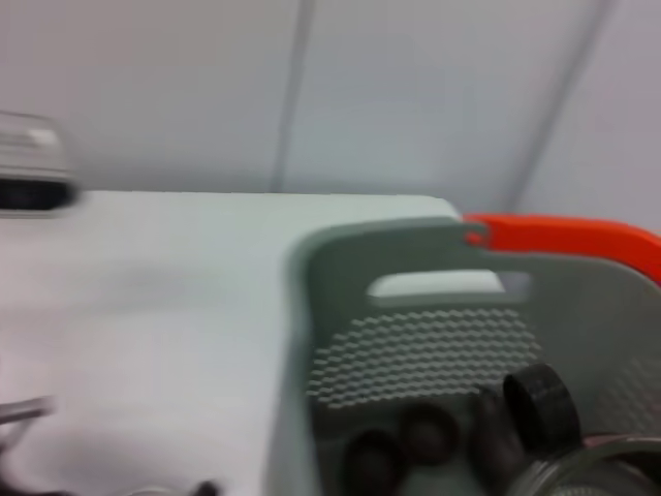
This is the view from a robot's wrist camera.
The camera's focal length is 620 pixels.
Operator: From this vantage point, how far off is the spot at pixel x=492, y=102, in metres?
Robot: about 0.721 m
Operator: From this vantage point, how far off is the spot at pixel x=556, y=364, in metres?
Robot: about 0.473 m
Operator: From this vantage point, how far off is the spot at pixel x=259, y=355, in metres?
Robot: about 0.525 m
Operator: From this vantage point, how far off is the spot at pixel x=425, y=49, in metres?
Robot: about 0.659 m
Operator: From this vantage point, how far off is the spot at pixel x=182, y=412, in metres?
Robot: about 0.470 m
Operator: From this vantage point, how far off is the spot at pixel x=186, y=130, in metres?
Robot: about 0.671 m
